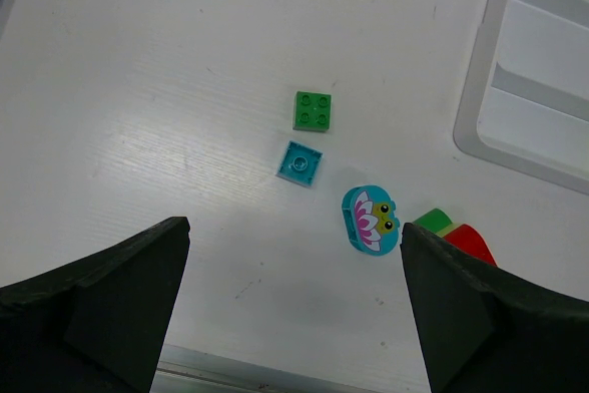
is the claw on the left of the white tray near (547, 83)?
[A] No [B] Yes
[B] Yes

From the camera's view, to reach the white tray near (547, 83), which way must the green brick near (312, 116) travel horizontally?
[A] right [B] left
[A] right

Say the robot moves its gripper 100 mm forward in the direction it's pointing. Would the fingertips end up past where they'd be level with the green brick near (312, 116)?
[A] Yes [B] No
[B] No

